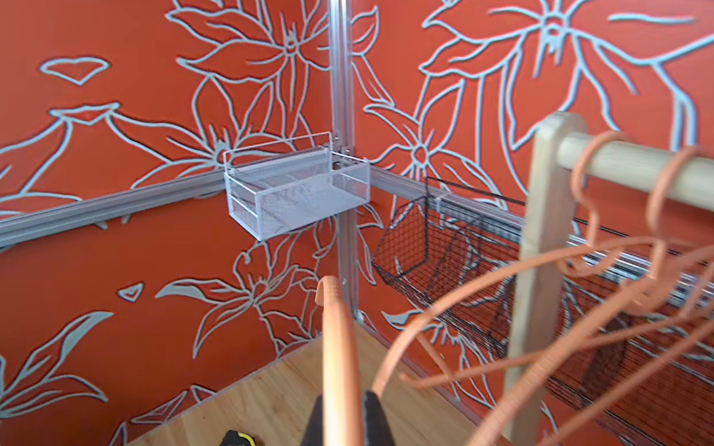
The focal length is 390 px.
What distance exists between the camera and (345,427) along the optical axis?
71mm

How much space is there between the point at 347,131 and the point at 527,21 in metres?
0.449

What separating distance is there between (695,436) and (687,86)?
40.5cm

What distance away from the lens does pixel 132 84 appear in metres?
0.615

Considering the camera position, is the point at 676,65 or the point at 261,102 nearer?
the point at 676,65

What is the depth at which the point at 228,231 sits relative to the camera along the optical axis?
80.1cm

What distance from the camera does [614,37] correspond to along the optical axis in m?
0.447

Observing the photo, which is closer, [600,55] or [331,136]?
[600,55]

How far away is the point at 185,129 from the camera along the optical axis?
68.6 cm

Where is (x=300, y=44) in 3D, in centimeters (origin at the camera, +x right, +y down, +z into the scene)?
(-11.7, -34.7, 77.7)

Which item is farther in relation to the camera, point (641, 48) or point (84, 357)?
point (84, 357)

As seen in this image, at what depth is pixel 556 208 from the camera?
338 mm

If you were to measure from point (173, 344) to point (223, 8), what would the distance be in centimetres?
61.7

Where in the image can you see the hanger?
(336, 336)

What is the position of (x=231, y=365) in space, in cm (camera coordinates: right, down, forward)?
(-29.0, 30.1, 91.0)

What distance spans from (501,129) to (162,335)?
72.3cm

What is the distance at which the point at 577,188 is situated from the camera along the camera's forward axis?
302 mm

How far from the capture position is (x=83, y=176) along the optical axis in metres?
0.612
